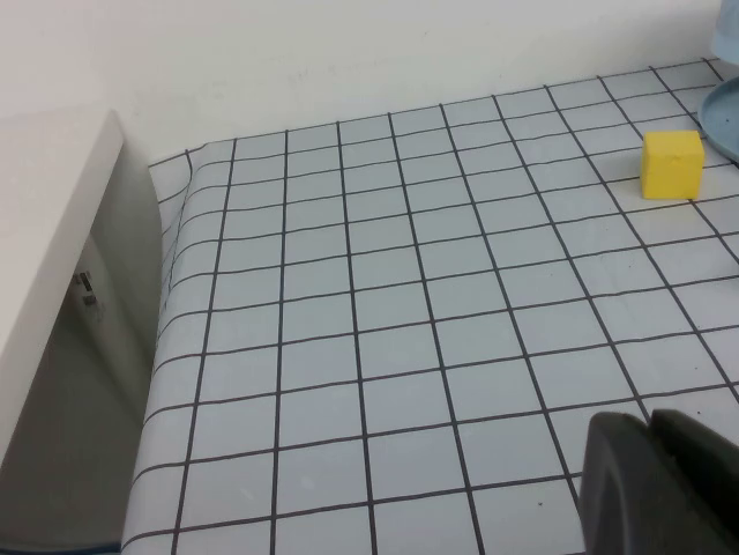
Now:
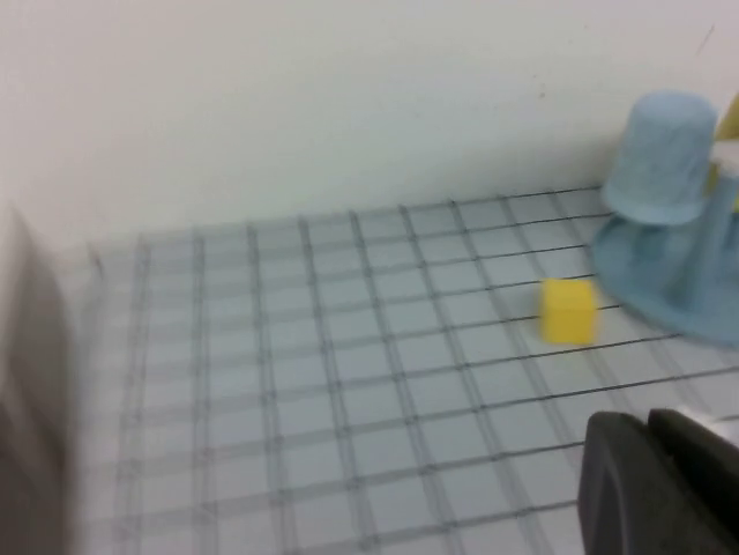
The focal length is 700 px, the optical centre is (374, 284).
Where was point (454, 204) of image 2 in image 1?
[546, 87]
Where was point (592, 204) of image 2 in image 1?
[697, 76]
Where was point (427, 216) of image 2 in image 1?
[516, 101]
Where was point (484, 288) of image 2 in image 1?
[578, 156]
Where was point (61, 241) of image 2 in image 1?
[158, 146]
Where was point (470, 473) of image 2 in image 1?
[565, 314]
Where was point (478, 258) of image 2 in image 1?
[571, 132]
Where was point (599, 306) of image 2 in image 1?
[707, 165]
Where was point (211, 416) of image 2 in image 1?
[300, 279]
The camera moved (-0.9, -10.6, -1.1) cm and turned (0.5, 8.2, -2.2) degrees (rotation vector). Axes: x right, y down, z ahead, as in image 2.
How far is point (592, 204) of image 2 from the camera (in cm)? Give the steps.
Match in image 1: (697, 76)
Lens distortion: small
Corrected for the turn = (697, 76) rotated by (-0.5, -8.2, 2.2) degrees = (589, 104)
Disparity in y = 104 - 204 = -100 px
Pixels from centre = 104 - 284 = -180 px
Depth = (focal length × move down - pixels from centre × move ahead) / disparity = (700 × (-10.6) - (-180) × (-1.1)) / (-100) = (-7420 - 198) / (-100) = -7618 / (-100) = 76.2 cm
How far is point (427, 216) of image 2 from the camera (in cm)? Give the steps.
Match in image 1: (516, 101)
Lens distortion: small
Corrected for the turn = (516, 101) rotated by (-0.5, -8.2, 2.2) degrees = (420, 114)
Disparity in y = 114 - 216 = -102 px
Pixels from centre = 114 - 284 = -170 px
Depth = (focal length × move down - pixels from centre × move ahead) / disparity = (700 × (-10.6) - (-170) × (-1.1)) / (-102) = (-7420 - 187) / (-102) = -7607 / (-102) = 74.6 cm
